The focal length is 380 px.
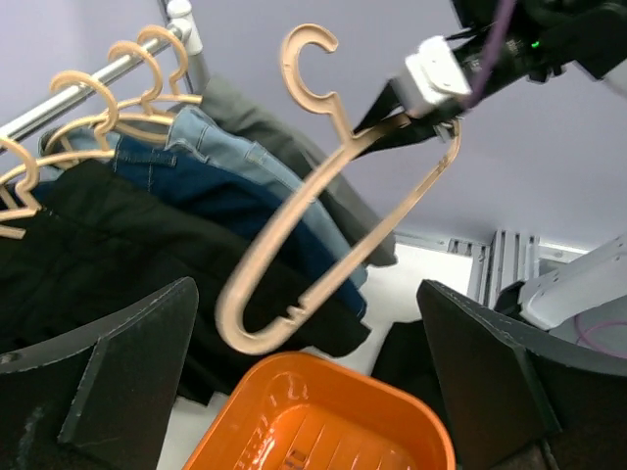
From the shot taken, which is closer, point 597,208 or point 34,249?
point 34,249

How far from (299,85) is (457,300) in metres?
0.282

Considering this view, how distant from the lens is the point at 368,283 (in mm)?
809

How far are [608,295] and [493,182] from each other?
38.0cm

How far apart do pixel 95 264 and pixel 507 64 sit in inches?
16.79

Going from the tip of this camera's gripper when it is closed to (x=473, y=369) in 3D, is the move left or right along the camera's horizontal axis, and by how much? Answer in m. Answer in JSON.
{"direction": "right", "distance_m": 0.044}

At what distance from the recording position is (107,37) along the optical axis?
0.685 metres

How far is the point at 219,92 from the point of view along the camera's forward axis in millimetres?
491

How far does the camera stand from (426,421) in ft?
1.499

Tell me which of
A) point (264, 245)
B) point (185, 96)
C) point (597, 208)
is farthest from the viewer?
point (597, 208)

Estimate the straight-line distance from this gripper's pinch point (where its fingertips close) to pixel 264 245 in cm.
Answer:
19.1

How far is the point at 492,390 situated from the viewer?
0.090m

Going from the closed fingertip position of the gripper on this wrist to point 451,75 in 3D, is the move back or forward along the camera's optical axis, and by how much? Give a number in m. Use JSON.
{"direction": "forward", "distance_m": 0.137}

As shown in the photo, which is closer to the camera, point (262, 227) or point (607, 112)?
point (262, 227)

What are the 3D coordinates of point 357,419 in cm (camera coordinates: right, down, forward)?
(6.3, 27.1, 56.9)

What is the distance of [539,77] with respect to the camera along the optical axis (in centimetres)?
33.8

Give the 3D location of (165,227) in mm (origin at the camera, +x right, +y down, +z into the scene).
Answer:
(-146, -11, 371)

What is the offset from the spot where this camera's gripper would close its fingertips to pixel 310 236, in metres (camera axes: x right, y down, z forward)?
(-0.005, -0.022, 0.368)

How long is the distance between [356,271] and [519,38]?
0.380m

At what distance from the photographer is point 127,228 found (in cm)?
35.9

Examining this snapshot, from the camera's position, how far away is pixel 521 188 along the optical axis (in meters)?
0.779

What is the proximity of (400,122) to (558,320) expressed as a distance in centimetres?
36.8

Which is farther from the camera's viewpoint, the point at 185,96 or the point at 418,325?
the point at 418,325

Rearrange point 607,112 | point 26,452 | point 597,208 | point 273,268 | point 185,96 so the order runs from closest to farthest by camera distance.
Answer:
point 26,452
point 273,268
point 185,96
point 607,112
point 597,208

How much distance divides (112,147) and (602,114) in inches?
29.49

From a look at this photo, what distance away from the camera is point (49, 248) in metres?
0.351

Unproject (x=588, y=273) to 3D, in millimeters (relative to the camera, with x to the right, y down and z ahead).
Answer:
(336, 43, 464)
